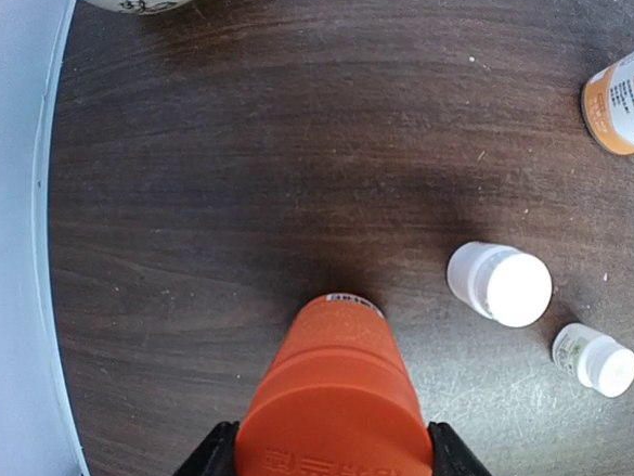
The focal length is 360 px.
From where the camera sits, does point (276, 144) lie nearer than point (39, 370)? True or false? True.
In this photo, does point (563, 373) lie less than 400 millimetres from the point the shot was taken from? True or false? True.
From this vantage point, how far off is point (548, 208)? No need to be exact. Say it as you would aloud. One hundred seventy-seven millimetres.
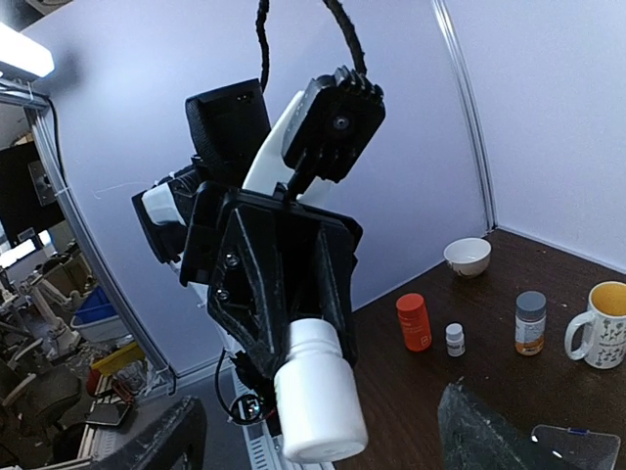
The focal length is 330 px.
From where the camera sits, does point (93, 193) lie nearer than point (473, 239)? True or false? True.
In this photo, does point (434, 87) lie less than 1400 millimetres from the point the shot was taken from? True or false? True.
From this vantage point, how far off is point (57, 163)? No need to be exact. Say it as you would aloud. Five hundred thirty-six millimetres.
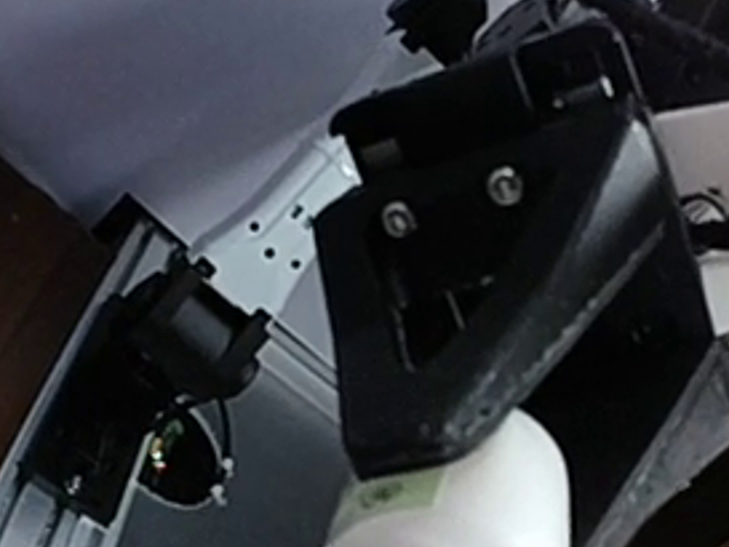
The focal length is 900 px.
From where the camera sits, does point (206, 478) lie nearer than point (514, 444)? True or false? False.
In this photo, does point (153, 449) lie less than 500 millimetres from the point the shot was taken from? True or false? False.
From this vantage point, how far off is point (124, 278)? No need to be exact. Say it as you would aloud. Seven hundred twenty-three millimetres.
